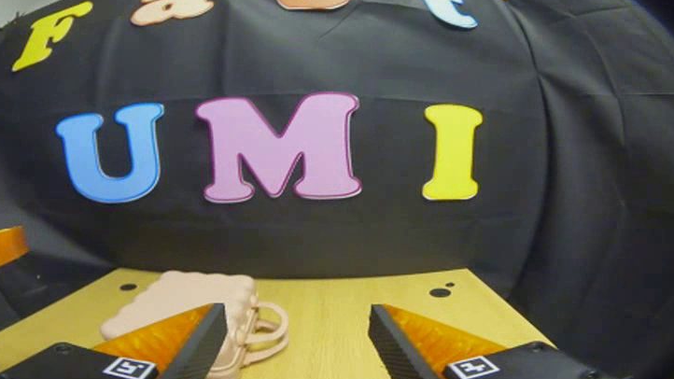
The point at (135, 202) lies at roughly 60.0 centimetres from the camera.
The point at (105, 122) lies at roughly 52.5 centimetres from the camera.
The camera is separated from the point at (340, 216) by 68.1 centimetres.
The distance from the camera to the point at (327, 165) is 63.6 centimetres.
A straight line from the point at (327, 165) to the point at (340, 216) would be 14.3 centimetres long.
The camera's distance to the point at (465, 187) is greater than its distance to the point at (347, 334) by 18.8 centimetres.
